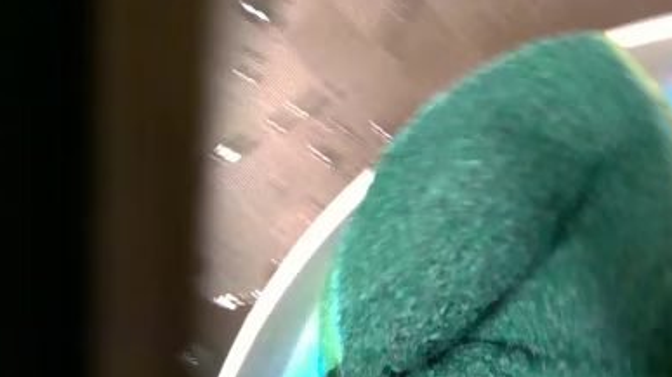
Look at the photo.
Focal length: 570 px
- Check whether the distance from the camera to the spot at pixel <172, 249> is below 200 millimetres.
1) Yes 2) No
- 1)
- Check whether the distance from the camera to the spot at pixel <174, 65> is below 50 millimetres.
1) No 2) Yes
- 1)
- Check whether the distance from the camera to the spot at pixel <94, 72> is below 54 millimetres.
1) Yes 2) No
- 2)
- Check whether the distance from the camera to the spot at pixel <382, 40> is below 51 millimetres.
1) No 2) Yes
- 1)
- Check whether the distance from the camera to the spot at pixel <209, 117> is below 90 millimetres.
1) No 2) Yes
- 1)
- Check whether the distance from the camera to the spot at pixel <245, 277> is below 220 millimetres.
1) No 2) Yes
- 2)
